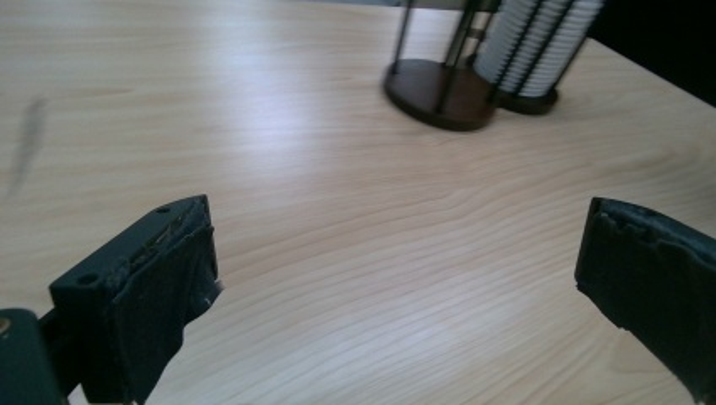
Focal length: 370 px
Question: What is the range offset of the spot at (86, 144) behind the spot at (41, 237)?
Answer: It's 46 millimetres deeper.

Question: Please tell me the depth of the spot at (372, 383) as seen from the camera.
Answer: 152 millimetres.

Question: Is it the spot at (331, 206) or the spot at (201, 348) that's closer to the camera?
Answer: The spot at (201, 348), I think.

